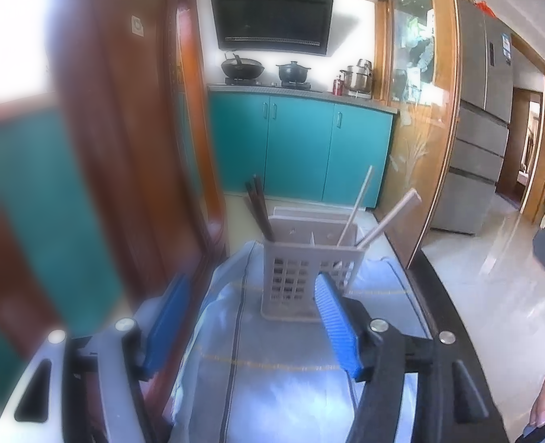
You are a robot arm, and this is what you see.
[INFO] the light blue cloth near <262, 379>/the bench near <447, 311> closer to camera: The light blue cloth
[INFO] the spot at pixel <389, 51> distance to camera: 148 cm
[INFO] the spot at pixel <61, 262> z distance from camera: 49 cm
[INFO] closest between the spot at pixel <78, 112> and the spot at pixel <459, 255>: The spot at pixel <78, 112>
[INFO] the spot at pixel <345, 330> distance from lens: 8 cm
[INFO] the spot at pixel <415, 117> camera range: 122 cm
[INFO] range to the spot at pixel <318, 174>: 171 cm
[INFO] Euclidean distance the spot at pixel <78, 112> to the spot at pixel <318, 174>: 167 cm
